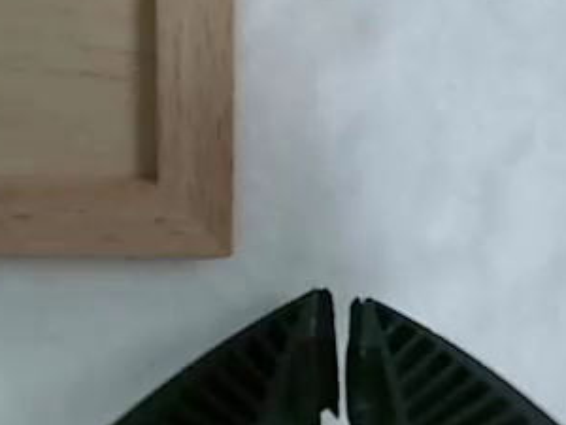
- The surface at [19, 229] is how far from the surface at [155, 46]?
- About 1.2 inches.
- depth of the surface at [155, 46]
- The surface at [155, 46] sits about 4.6 inches away.
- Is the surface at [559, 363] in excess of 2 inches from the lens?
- yes
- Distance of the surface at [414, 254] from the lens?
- Its depth is about 4.9 inches.
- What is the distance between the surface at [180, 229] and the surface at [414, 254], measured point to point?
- Estimated: 1.3 inches.
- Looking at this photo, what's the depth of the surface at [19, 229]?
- 4.8 inches, roughly.
